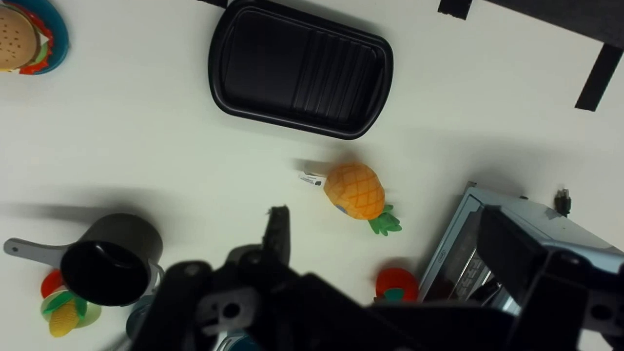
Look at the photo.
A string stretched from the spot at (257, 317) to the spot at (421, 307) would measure 5 centimetres.
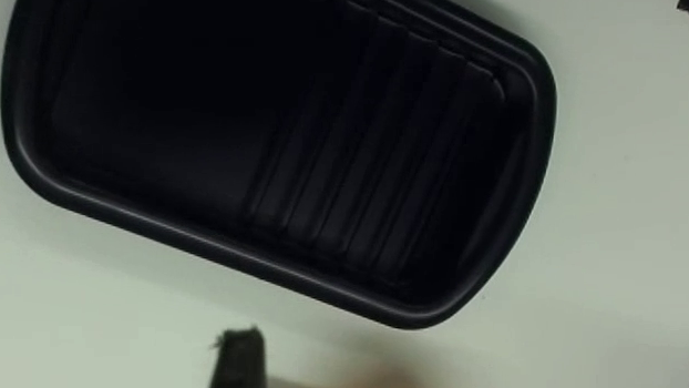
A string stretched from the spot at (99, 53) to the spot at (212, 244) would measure 10 centimetres.
